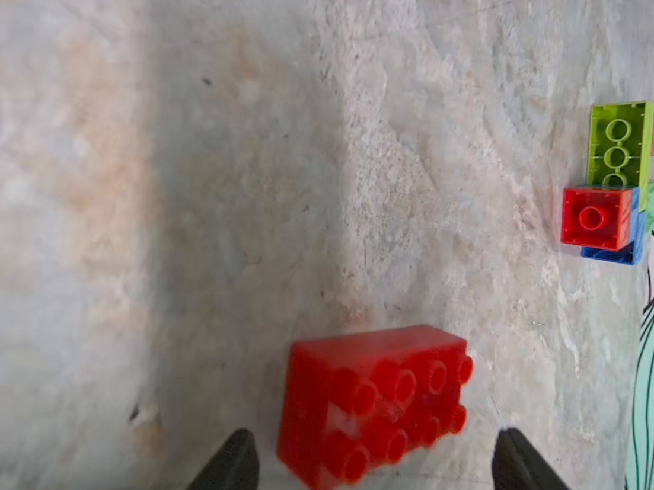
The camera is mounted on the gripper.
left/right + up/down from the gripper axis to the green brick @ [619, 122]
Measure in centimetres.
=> Right: 15.9cm and up: 2.7cm
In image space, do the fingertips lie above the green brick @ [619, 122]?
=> No
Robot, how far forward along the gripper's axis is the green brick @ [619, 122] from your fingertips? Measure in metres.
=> 0.195m
